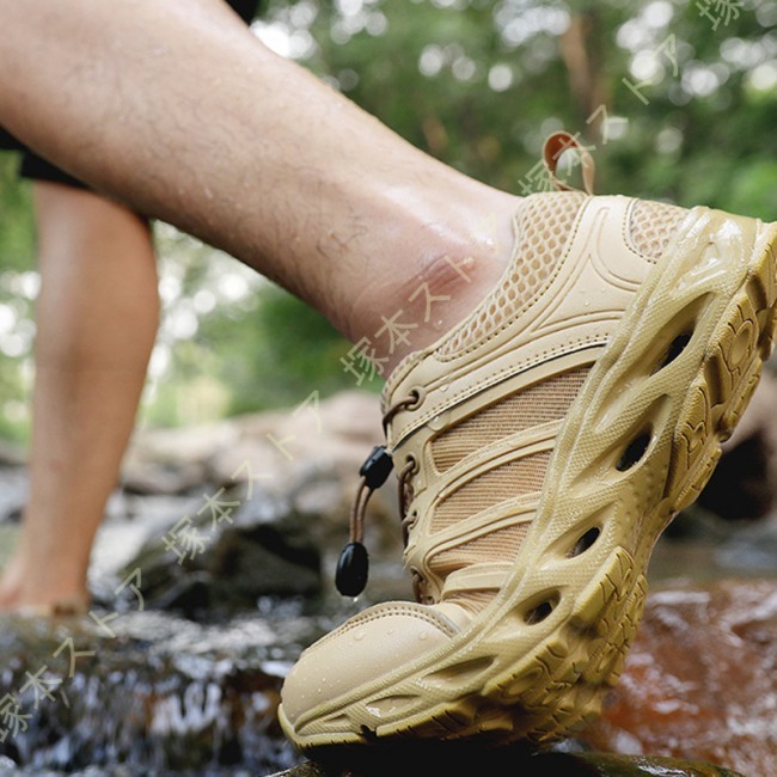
- estimated depth of the black lace tip: 569 mm
- the black lace tip real width: 12 mm
- length (the black lace tip): 22 mm
- the shoe toe cap depth: 535 mm
